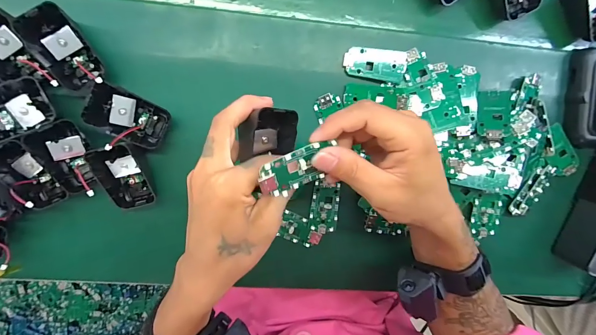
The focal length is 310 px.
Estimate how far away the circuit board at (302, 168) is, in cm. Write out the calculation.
Edges: (258, 184), (336, 145)
Physical size: about 6.3 cm
Size in pixels = sqrt((336 - 258)^2 + (184 - 145)^2) = 87 px
Distance from the camera = focal length * physical size / size in pixels = 310 * 6.3 / 87 = 22.4 cm
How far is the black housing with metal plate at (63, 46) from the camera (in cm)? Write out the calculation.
Edges: (29, 9), (84, 86)
Physical size: about 8.5 cm
Size in pixels = sqrt((84 - 29)^2 + (86 - 9)^2) = 95 px
Distance from the camera = focal length * physical size / size in pixels = 310 * 8.5 / 95 = 27.7 cm
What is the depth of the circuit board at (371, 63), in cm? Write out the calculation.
Edges: (343, 59), (406, 68)
Physical size: about 6.7 cm
Size in pixels = sqrt((406 - 343)^2 + (68 - 59)^2) = 64 px
Distance from the camera = focal length * physical size / size in pixels = 310 * 6.7 / 64 = 32.5 cm
